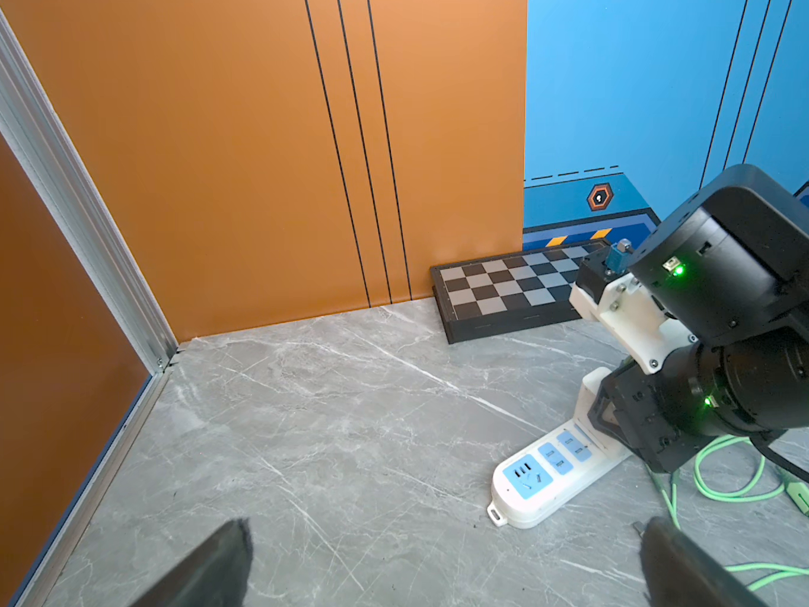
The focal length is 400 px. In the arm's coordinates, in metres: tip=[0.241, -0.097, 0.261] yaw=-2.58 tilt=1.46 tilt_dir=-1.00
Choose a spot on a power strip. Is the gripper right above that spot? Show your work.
Power strip: pixel (540, 477)
Where the gripper would land: below the picture
Error right in the picture ≈ 0.071 m
Error up in the picture ≈ 0.171 m
Picture right, in the arm's axes = (cos(yaw), sin(yaw)) = (cos(-2.58), sin(-2.58)) = (-0.846, -0.533)
Picture up, in the arm's axes = (-sin(yaw), cos(yaw)) = (0.533, -0.846)
Move = error right · picture right + error up · picture up = 0.071 · (-0.846, -0.533) + 0.171 · (0.533, -0.846) = (0.031, -0.183) m
New position = tip + move = (0.241, -0.097) + (0.031, -0.183) = (0.272, -0.280) m
Length of the move = √(0.031² + (-0.183)²) = 0.186 m
Lined up (within 0.02 m)? 0.186 ≥ 0.02, so no
